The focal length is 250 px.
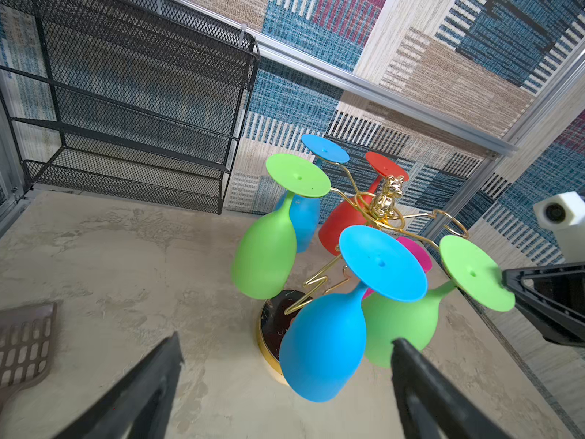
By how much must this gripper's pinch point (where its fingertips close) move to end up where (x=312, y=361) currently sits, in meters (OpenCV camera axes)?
(0.022, 0.080, 0.148)

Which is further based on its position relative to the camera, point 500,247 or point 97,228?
point 500,247

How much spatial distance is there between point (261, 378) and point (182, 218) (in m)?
0.371

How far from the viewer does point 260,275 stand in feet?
1.022

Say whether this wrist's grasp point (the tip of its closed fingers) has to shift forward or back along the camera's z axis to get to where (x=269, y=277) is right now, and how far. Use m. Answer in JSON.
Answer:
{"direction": "forward", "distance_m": 0.219}

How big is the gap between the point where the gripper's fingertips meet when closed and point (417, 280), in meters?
0.148

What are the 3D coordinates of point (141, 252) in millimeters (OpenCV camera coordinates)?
(-298, 61, 477)

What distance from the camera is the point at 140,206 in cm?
56.2

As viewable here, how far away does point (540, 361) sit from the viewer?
65.8 cm

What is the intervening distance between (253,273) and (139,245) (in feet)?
1.027

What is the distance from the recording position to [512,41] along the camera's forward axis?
0.573 meters

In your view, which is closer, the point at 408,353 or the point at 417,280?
the point at 408,353

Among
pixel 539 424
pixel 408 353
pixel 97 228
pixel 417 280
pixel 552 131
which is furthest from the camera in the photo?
pixel 552 131

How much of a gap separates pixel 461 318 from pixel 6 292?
96.5 cm

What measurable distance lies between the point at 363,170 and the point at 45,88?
72.5cm

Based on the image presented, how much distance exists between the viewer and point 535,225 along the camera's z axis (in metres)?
0.690

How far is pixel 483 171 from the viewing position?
0.808 metres

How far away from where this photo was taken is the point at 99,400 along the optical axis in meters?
0.065

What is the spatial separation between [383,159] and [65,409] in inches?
21.31

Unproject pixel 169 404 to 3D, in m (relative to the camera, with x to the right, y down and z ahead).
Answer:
(-0.044, 0.061, 0.087)

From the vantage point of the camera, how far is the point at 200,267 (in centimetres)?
50.4

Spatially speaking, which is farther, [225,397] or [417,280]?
[225,397]

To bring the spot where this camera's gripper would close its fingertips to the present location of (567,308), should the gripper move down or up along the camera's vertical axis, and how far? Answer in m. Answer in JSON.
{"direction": "down", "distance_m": 0.024}

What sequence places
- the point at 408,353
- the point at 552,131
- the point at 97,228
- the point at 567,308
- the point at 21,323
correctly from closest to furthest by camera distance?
the point at 408,353
the point at 567,308
the point at 21,323
the point at 97,228
the point at 552,131

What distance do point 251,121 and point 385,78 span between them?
32.4cm

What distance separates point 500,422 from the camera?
1.671 ft

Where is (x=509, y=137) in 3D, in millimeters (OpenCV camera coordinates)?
(642, -229, 743)
